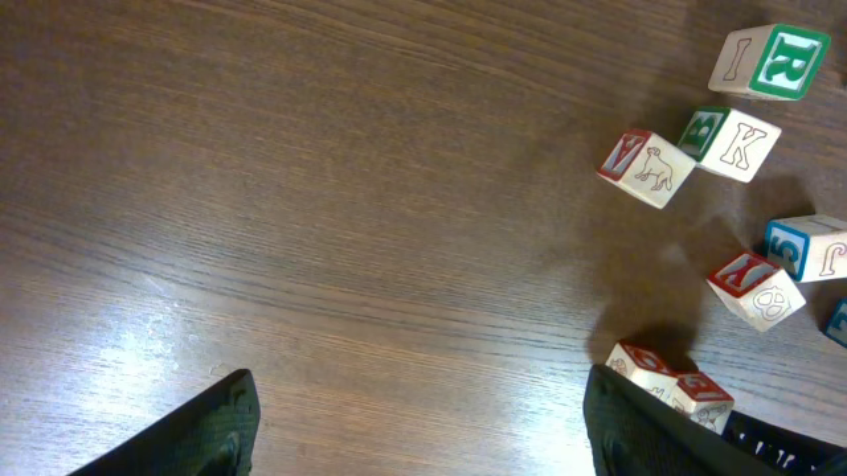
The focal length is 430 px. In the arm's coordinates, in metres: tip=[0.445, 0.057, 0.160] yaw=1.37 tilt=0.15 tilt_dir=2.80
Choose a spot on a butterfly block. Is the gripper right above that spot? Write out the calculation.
Butterfly block: pixel (649, 167)
Spot straight below the gripper: (418, 210)
Error right in the image ~ 0.117 m
Error up in the image ~ 0.031 m
Image right, in the arm's axes = (cos(yaw), sin(yaw)) = (cos(1.37), sin(1.37)) = (0.199, 0.980)
Image up, in the arm's axes = (-sin(yaw), cos(yaw)) = (-0.980, 0.199)
Move = error right * image right + error up * image up = 0.117 * (0.199, 0.980) + 0.031 * (-0.980, 0.199) = (-0.007, 0.121) m
New position = tip + move = (0.445, 0.057) + (-0.007, 0.121) = (0.438, 0.178) m
Length of the move = sqrt((-0.007)**2 + 0.121**2) = 0.121 m
Lined up (within 0.02 m)? 0.121 >= 0.02, so no
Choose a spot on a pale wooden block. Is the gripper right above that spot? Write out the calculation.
Pale wooden block: pixel (757, 291)
Spot straight below the gripper: (418, 210)
Error right in the image ~ 0.194 m
Error up in the image ~ -0.040 m
Image right, in the arm's axes = (cos(yaw), sin(yaw)) = (cos(1.37), sin(1.37)) = (0.199, 0.980)
Image up, in the arm's axes = (-sin(yaw), cos(yaw)) = (-0.980, 0.199)
Move = error right * image right + error up * image up = 0.194 * (0.199, 0.980) + (-0.040) * (-0.980, 0.199) = (0.078, 0.182) m
New position = tip + move = (0.445, 0.057) + (0.078, 0.182) = (0.523, 0.239) m
Length of the move = sqrt(0.078**2 + 0.182**2) = 0.198 m
Lined up (within 0.02 m)? 0.198 >= 0.02, so no
